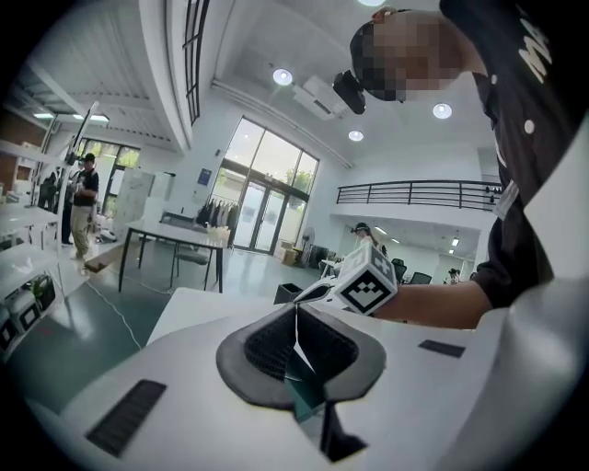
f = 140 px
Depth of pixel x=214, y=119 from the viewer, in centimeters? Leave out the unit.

313.2

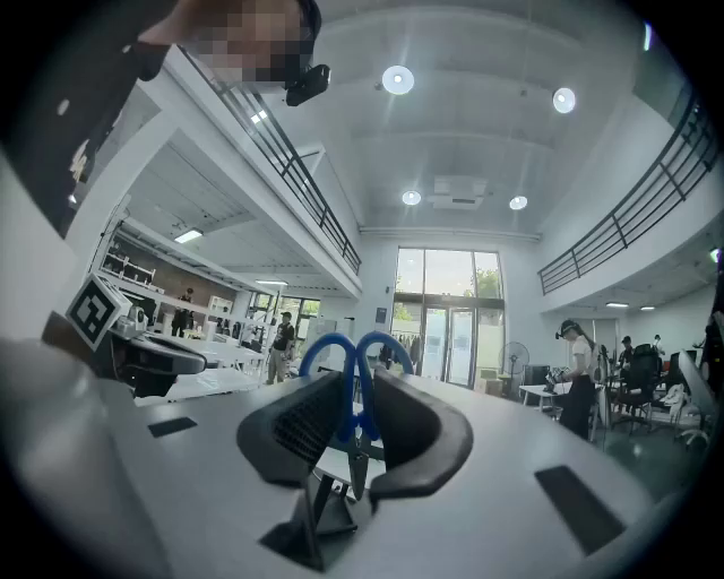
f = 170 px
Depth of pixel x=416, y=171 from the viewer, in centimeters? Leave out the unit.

420.6

